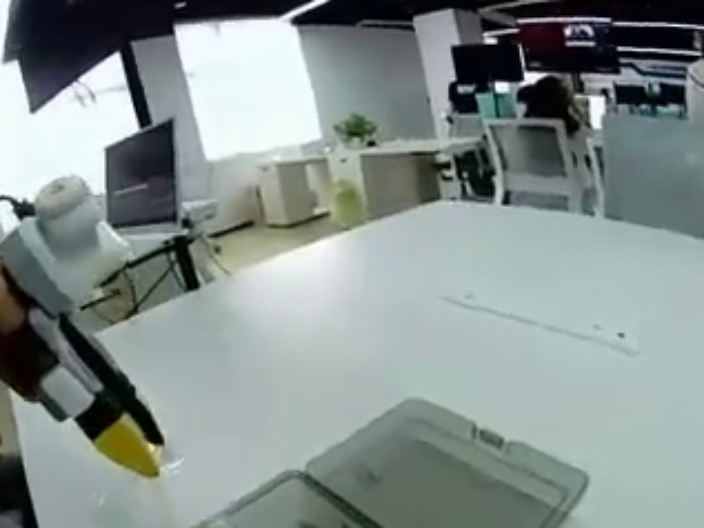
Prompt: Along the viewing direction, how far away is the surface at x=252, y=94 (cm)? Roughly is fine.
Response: 496 cm

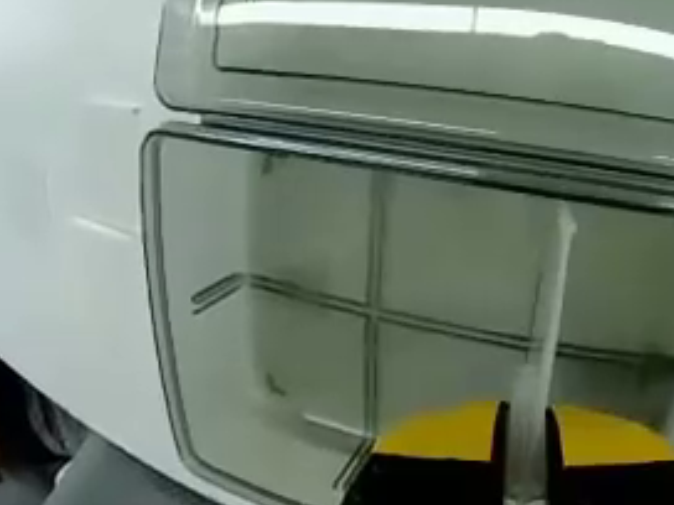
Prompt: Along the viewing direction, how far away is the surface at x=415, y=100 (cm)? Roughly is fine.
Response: 12 cm

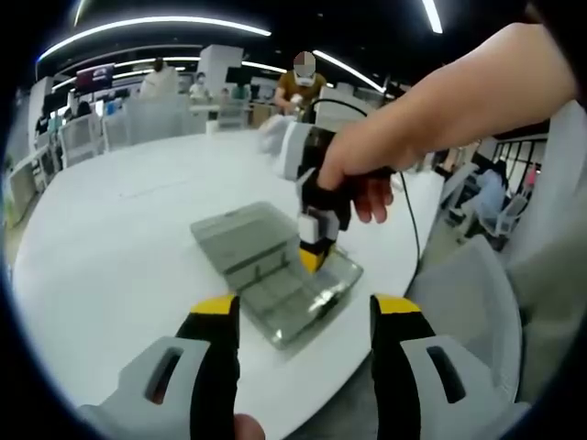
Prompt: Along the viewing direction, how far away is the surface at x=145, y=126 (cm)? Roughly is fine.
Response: 76 cm

